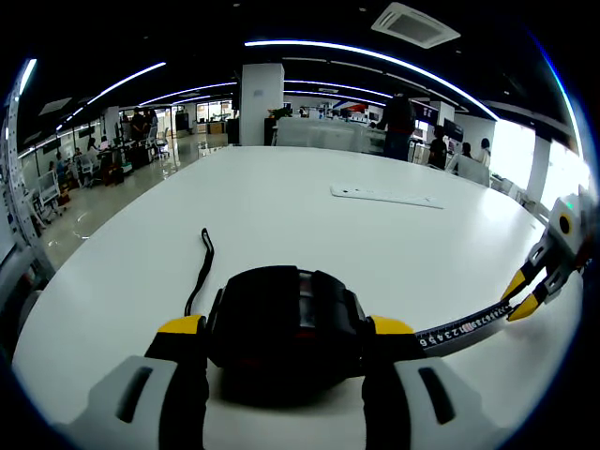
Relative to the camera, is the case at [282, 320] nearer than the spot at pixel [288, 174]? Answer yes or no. Yes.
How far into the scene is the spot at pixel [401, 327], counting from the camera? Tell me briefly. Depth: 81 mm.
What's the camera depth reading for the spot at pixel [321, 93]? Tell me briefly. I'd say 4985 mm.
